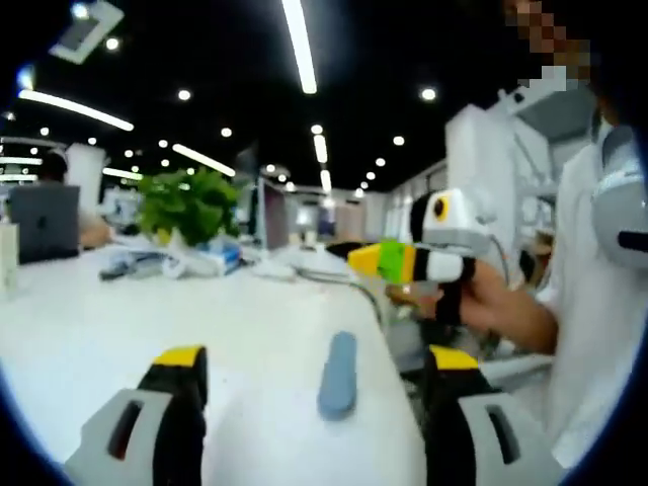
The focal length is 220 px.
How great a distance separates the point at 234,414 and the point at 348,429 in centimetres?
8.5

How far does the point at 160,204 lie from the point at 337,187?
20.441ft

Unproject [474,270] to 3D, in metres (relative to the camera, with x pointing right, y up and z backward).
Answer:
(0.155, -0.020, -0.178)

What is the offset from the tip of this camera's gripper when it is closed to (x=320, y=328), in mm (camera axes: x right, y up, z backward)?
(1, -57, -161)

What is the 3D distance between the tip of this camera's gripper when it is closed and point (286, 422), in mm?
78

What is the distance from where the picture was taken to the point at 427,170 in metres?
4.544

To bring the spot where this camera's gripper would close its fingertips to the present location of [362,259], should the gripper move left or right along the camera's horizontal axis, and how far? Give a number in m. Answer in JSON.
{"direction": "right", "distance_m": 0.036}

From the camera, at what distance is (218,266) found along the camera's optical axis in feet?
1.542

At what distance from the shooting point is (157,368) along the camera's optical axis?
0.064 meters

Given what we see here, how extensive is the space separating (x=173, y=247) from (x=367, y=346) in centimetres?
49.7

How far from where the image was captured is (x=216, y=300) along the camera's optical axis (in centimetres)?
33.3

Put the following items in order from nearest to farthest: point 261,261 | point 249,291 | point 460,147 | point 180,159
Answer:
1. point 249,291
2. point 261,261
3. point 460,147
4. point 180,159

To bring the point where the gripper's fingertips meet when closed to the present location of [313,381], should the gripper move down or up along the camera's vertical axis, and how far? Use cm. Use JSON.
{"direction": "down", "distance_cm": 7.0}

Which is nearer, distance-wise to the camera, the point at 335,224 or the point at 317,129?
the point at 317,129

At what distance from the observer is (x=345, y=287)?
1.657 feet

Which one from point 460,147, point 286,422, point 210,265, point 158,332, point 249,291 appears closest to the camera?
point 286,422

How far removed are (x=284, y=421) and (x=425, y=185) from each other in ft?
17.343

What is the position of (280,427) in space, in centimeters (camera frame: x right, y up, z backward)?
(-2.9, -12.5, -11.2)

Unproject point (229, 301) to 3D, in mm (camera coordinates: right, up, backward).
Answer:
(-159, -87, -340)

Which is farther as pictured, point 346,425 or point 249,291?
point 249,291

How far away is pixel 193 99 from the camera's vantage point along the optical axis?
245.7 centimetres

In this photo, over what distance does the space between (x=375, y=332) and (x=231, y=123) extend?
4461mm

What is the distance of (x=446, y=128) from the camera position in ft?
7.928

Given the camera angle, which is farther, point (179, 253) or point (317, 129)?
point (317, 129)

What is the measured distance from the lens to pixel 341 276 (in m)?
0.583

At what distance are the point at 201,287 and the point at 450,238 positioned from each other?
1.407 feet

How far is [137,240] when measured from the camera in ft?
2.072
